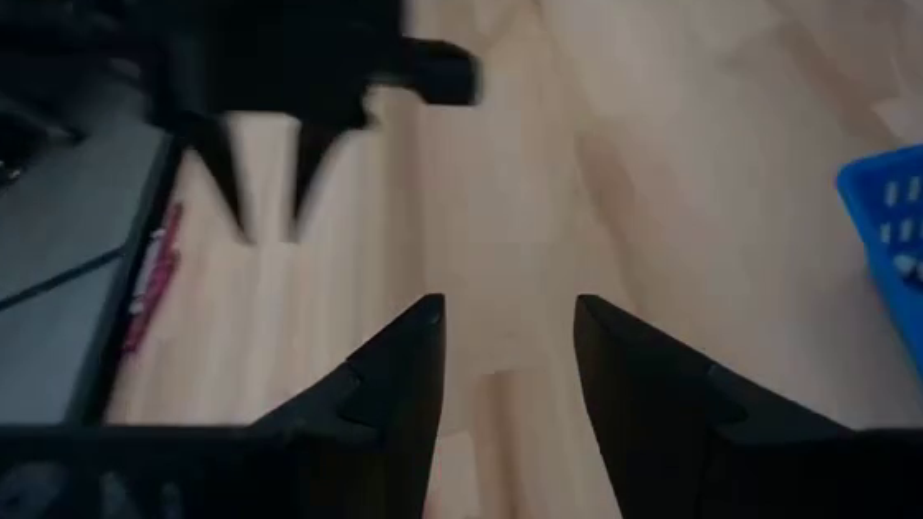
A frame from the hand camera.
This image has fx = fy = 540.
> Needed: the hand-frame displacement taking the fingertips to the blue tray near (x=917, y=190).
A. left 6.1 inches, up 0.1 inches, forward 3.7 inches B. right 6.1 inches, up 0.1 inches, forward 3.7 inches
B
